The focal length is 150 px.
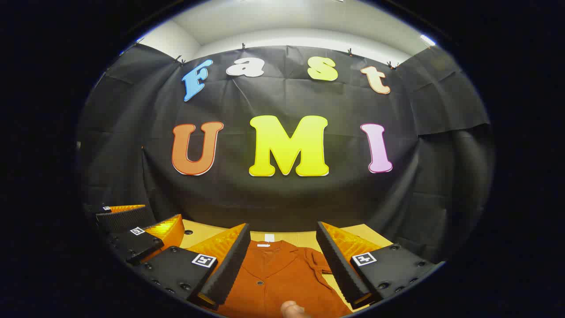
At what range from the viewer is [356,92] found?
0.71 m

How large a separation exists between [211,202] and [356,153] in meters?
0.79

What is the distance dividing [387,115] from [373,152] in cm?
34.2

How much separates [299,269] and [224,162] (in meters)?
0.59

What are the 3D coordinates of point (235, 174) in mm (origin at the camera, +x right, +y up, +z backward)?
(-214, -62, -624)

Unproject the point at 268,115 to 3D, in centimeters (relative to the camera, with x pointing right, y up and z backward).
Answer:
(-6.8, 25.2, -64.4)

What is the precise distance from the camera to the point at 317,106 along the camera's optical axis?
2.216 ft

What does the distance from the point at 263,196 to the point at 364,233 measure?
581 mm

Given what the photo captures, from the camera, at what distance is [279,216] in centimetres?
65.3

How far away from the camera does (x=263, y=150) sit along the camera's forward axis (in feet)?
2.07

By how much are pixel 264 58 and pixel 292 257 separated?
47.86 inches

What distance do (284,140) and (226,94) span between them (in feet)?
1.41

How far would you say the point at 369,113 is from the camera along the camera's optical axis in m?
0.69

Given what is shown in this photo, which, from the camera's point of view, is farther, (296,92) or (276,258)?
(296,92)

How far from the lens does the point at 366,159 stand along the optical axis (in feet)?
2.15

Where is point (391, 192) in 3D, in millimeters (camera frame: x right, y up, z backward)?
(679, -213, -681)

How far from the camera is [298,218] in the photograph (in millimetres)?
663

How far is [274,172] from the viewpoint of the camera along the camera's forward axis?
24.92 inches

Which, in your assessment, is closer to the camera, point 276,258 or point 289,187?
point 276,258

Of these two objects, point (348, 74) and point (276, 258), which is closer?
point (276, 258)

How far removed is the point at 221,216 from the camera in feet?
2.14
